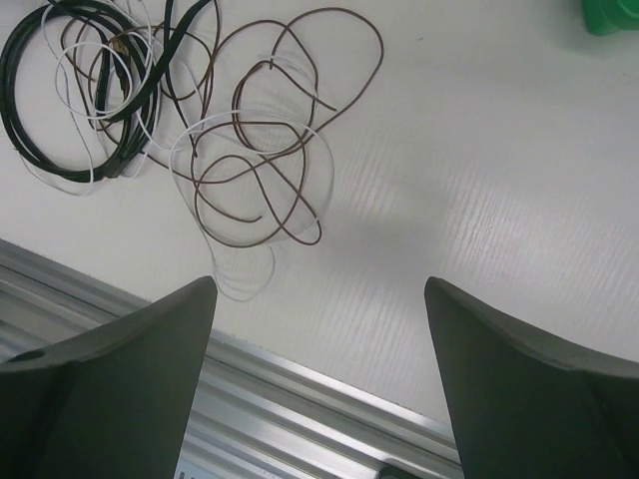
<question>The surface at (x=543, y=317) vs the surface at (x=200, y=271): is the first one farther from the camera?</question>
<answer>Nope</answer>
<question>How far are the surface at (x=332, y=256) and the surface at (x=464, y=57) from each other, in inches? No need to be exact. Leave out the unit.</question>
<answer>7</answer>
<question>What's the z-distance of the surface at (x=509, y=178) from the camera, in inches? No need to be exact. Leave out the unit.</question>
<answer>10</answer>
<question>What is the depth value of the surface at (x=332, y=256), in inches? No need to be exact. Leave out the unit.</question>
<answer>12</answer>
